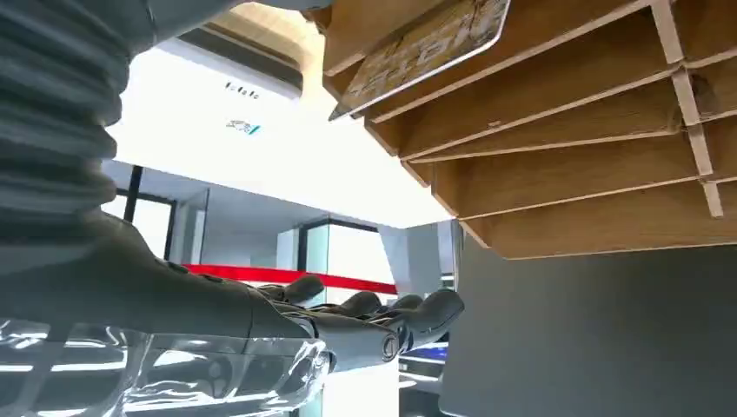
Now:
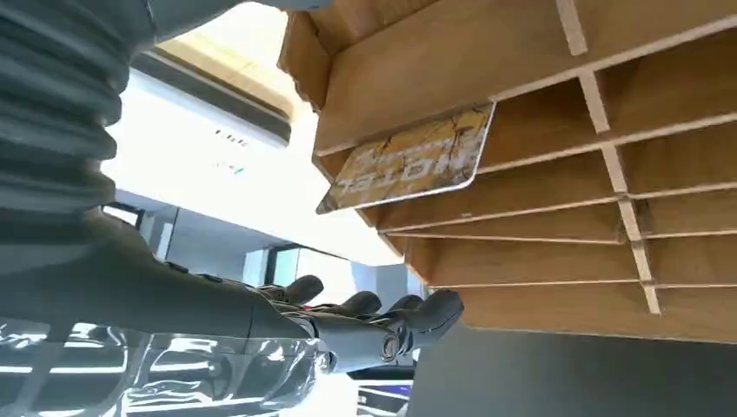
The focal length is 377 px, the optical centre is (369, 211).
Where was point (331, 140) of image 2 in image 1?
[340, 55]
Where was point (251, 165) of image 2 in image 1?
[266, 122]
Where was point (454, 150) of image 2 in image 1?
[475, 20]
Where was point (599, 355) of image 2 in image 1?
[650, 279]
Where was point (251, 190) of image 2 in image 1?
[272, 155]
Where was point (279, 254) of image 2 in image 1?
[309, 232]
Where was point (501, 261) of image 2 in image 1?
[536, 180]
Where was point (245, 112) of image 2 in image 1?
[253, 61]
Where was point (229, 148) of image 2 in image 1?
[242, 103]
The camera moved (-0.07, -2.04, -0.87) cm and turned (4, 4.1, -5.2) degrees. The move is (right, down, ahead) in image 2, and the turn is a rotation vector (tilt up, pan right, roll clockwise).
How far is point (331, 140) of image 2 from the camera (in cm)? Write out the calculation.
Same point in image 1: (340, 55)
Lens distortion: small
With the camera's turn undone = (340, 55) rotated by (-4, -4.1, 5.2) degrees = (327, 81)
Disparity in y = 81 - 140 = -59 px
Pixels from centre = 81 - 211 = -130 px
Depth = (focal length × move down - pixels from centre × move ahead) / disparity = (377 × (-2.04) - (-130) × (-0.87)) / (-59) = (-769.08 - 113.1) / (-59) = -882.18 / (-59) = 15.0 cm
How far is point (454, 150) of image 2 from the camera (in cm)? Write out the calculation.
Same point in image 1: (475, 20)
Lens distortion: small
With the camera's turn undone = (475, 20) rotated by (-4, -4.1, 5.2) degrees = (458, 64)
Disparity in y = 64 - 150 = -86 px
Pixels from centre = 64 - 211 = -147 px
Depth = (focal length × move down - pixels from centre × move ahead) / disparity = (377 × (-2.04) - (-147) × (-0.87)) / (-86) = (-769.08 - 127.89) / (-86) = -896.97 / (-86) = 10.4 cm
